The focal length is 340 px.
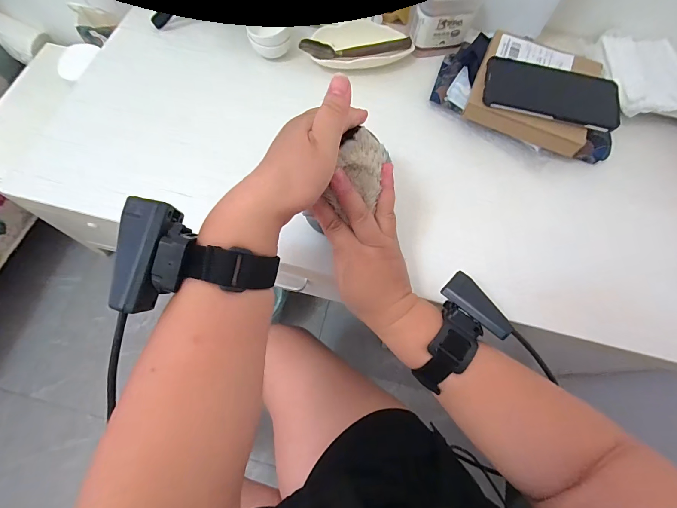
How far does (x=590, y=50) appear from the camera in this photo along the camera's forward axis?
1.586 feet

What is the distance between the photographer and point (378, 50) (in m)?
0.48

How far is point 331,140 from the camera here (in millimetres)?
223

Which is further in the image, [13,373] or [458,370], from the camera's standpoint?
[13,373]

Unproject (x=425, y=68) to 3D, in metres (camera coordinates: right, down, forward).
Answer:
(0.126, -0.269, 0.488)

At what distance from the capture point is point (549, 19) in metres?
0.48

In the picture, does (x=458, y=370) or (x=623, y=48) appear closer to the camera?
(x=458, y=370)

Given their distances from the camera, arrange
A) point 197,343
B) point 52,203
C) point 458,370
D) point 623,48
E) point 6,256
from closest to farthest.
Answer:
point 197,343 → point 458,370 → point 52,203 → point 623,48 → point 6,256

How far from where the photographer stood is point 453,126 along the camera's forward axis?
1.506 ft

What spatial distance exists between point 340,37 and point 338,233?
351 millimetres

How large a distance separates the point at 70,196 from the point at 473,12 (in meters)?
0.57

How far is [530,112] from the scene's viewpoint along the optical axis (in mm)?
407

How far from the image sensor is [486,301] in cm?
31.9

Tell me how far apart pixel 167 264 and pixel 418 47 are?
47.2cm

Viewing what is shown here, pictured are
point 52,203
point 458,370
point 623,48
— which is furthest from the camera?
point 623,48

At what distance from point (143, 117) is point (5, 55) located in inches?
27.07

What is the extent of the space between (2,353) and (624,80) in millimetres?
1509

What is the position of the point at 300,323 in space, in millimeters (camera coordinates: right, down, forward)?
(-124, 229, 1100)

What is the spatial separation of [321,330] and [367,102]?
78.1 cm

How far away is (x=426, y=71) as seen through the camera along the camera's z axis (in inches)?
19.16

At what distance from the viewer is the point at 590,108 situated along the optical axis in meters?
0.41

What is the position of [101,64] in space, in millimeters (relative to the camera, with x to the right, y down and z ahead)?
(-335, -267, 474)

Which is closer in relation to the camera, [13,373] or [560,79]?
[560,79]
